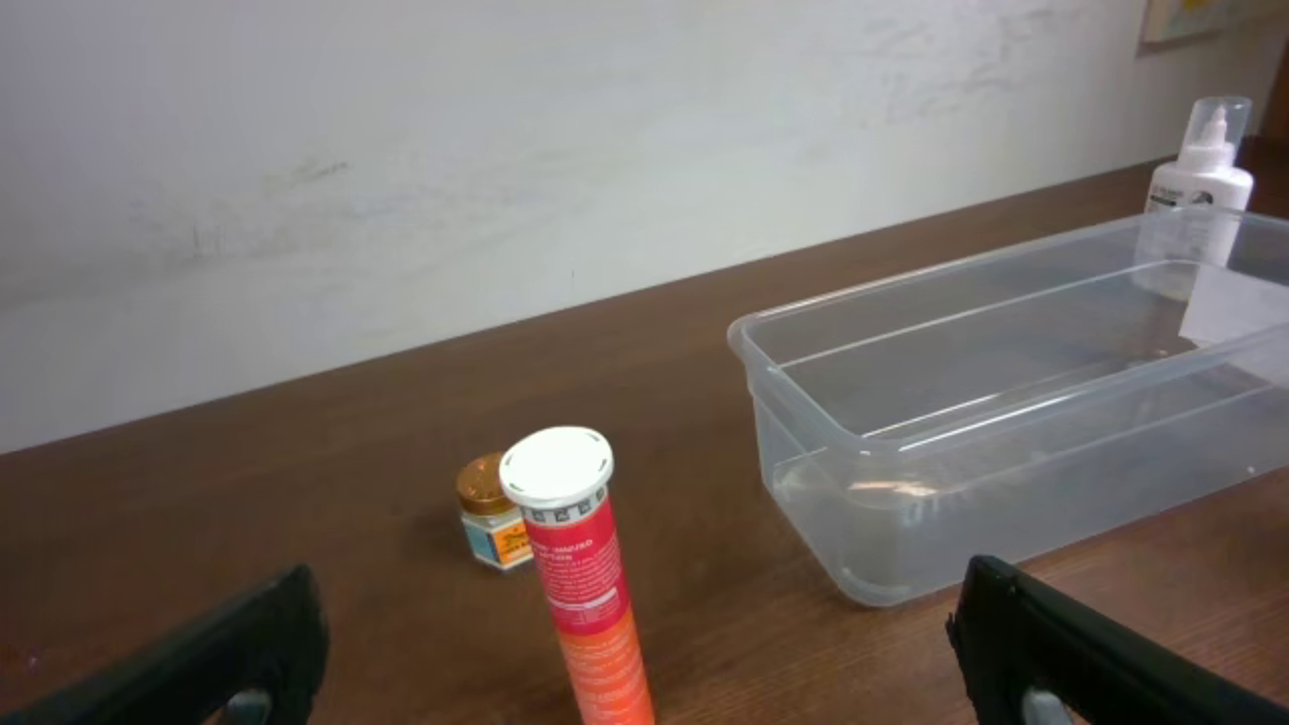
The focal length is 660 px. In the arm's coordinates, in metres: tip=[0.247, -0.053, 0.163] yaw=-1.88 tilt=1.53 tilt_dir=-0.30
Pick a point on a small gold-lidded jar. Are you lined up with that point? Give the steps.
Small gold-lidded jar: at (490, 512)
Spot straight below the gripper: below the picture
Error right in the picture ≈ -0.098 m
Error up in the picture ≈ 0.187 m
Picture right, in the arm's axes = (cos(yaw), sin(yaw)) = (cos(-1.88), sin(-1.88)) = (-0.304, -0.953)
Picture up, in the arm's axes = (-sin(yaw), cos(yaw)) = (0.953, -0.304)
Move = error right × picture right + error up × picture up = -0.098 × (-0.304, -0.953) + 0.187 × (0.953, -0.304) = (0.208, 0.037) m
New position = tip + move = (0.247, -0.053) + (0.208, 0.037) = (0.455, -0.016) m
Distance to move = √(0.208² + 0.037²) = 0.211 m
Lined up (within 0.02 m)? 0.211 ≥ 0.02, so no
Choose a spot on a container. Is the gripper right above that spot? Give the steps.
Container: at (1112, 403)
Spot straight below the gripper: below the picture
Error right in the picture ≈ 0.177 m
Error up in the picture ≈ 0.154 m
Picture right, in the arm's axes = (cos(yaw), sin(yaw)) = (cos(-1.88), sin(-1.88)) = (-0.304, -0.953)
Picture up, in the arm's axes = (-sin(yaw), cos(yaw)) = (0.953, -0.304)
Move = error right × picture right + error up × picture up = 0.177 × (-0.304, -0.953) + 0.154 × (0.953, -0.304) = (0.093, -0.215) m
New position = tip + move = (0.247, -0.053) + (0.093, -0.215) = (0.340, -0.268) m
Distance to move = √(0.093² + (-0.215)²) = 0.234 m
Lined up (within 0.02 m)? 0.234 ≥ 0.02, so no
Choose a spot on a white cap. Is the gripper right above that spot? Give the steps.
White cap: at (556, 464)
Spot straight below the gripper: below the picture
Error right in the picture ≈ -0.029 m
Error up in the picture ≈ 0.081 m
Picture right, in the arm's axes = (cos(yaw), sin(yaw)) = (cos(-1.88), sin(-1.88)) = (-0.304, -0.953)
Picture up, in the arm's axes = (-sin(yaw), cos(yaw)) = (0.953, -0.304)
Move = error right × picture right + error up × picture up = -0.029 × (-0.304, -0.953) + 0.081 × (0.953, -0.304) = (0.086, 0.003) m
New position = tip + move = (0.247, -0.053) + (0.086, 0.003) = (0.333, -0.050) m
Distance to move = √(0.086² + 0.003²) = 0.086 m
Lined up (within 0.02 m)? 0.086 ≥ 0.02, so no
